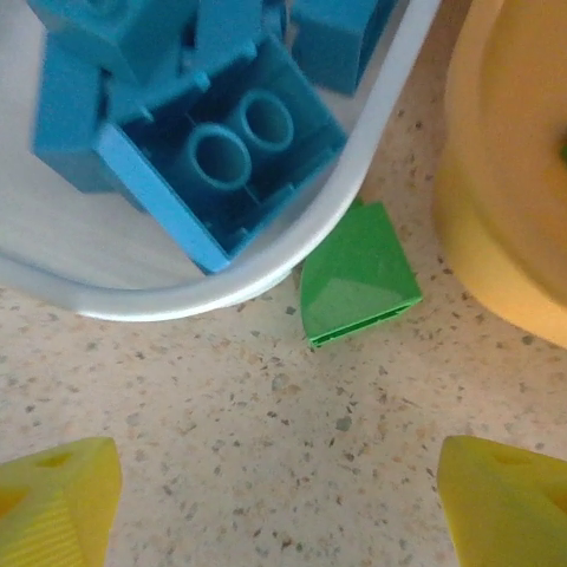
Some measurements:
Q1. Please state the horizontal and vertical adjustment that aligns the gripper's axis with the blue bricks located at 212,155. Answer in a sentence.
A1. Go 1.4 centimetres left and 5.4 centimetres up.

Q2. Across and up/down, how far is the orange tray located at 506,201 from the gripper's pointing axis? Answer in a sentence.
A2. The gripper should go 4.1 centimetres right and 4.9 centimetres up.

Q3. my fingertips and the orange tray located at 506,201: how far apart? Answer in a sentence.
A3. I estimate 6.6 centimetres.

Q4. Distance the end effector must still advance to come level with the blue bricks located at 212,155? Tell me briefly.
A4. Close to 3.4 centimetres.

